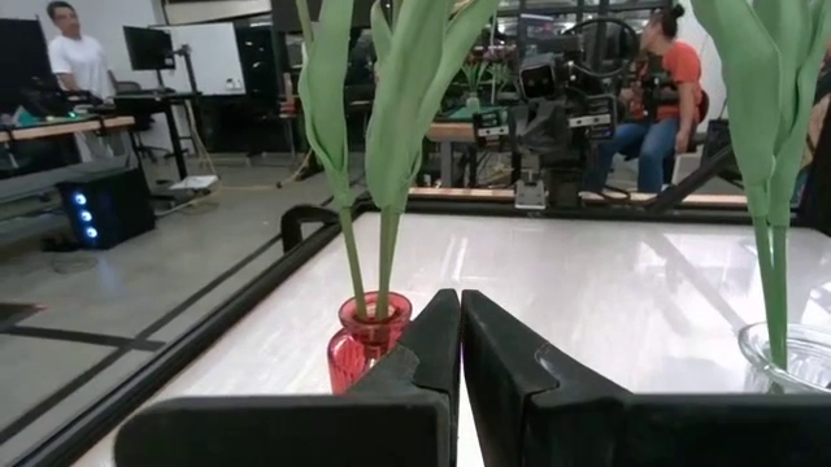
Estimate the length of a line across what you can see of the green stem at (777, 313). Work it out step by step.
True span ≈ 5.3 cm
Endpoints: (777, 226), (777, 363)
Span in the image = 363 − 226 = 137 px
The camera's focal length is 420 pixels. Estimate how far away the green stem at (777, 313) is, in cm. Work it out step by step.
Distance from the camera = focal length × true span / span in the image = 420 × 5.3 / 137 = 16.2 cm
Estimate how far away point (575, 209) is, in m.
0.712
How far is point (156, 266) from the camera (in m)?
2.626
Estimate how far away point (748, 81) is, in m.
0.137
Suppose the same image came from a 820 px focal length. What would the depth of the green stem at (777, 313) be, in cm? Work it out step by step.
Distance from the camera = focal length × true span / span in the image = 820 × 5.3 / 137 = 31.7 cm
